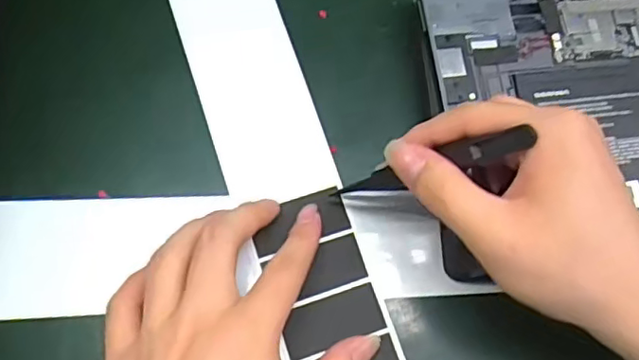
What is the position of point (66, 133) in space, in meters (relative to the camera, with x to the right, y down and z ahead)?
(-0.131, -0.024, 0.328)

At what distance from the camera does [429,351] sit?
293 mm

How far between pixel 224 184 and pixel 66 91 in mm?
101

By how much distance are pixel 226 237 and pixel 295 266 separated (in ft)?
0.11

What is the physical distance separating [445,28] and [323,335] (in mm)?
173

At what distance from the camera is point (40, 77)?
1.106 feet

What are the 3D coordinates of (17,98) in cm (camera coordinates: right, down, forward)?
(-15.6, -4.2, 33.1)

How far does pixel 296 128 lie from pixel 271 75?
0.116 feet

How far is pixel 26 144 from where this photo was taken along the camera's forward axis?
32.4 cm

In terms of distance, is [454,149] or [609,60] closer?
[454,149]

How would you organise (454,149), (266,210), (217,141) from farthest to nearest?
(217,141), (266,210), (454,149)

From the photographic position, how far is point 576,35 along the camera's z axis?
0.32 m

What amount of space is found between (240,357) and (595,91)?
228mm

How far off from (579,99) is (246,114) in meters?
0.18

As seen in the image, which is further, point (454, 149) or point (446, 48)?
point (446, 48)

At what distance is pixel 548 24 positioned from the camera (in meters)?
0.32

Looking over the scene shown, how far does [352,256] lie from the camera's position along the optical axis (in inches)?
12.06

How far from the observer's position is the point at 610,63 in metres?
0.32

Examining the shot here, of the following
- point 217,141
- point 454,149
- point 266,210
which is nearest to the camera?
point 454,149

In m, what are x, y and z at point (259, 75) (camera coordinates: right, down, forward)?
(-0.032, -0.058, 0.339)

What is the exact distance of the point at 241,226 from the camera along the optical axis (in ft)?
0.90

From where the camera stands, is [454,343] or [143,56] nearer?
[454,343]

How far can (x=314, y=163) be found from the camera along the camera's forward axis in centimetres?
32.0
